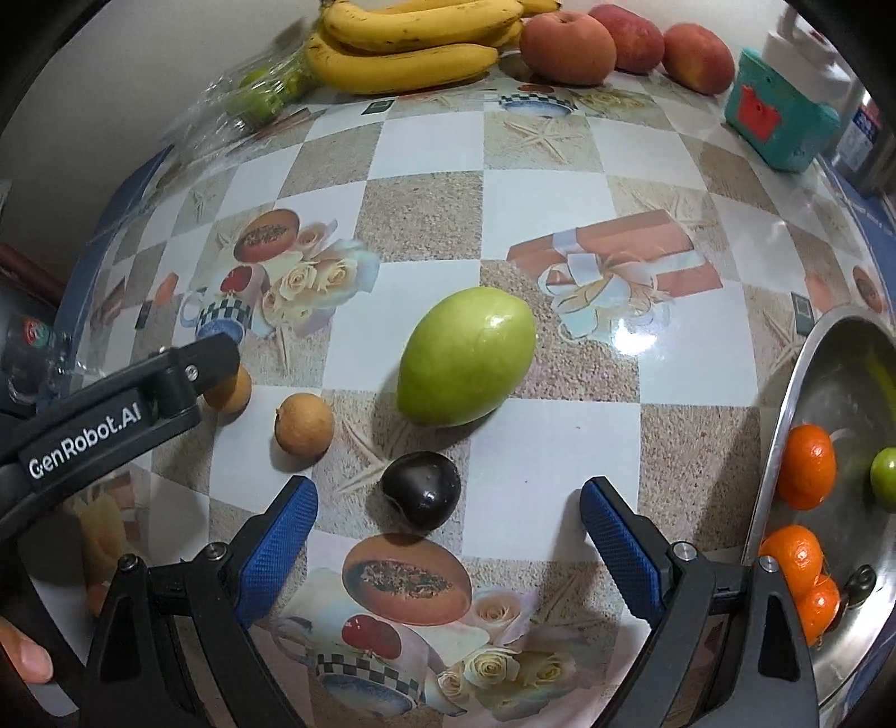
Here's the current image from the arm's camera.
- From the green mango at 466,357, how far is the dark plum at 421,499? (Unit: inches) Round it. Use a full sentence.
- Measured in 3D, the distance from the green mango at 466,357 to the dark plum at 421,499 is 2 in.
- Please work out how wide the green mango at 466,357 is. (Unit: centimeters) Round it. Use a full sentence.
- The real width of the green mango at 466,357 is roughly 4 cm.
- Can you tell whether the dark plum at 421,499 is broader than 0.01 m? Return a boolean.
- true
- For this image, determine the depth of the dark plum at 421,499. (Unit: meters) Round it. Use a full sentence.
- The depth of the dark plum at 421,499 is 0.11 m.
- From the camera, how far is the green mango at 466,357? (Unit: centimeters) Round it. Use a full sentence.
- In this image, the depth of the green mango at 466,357 is roughly 10 cm.
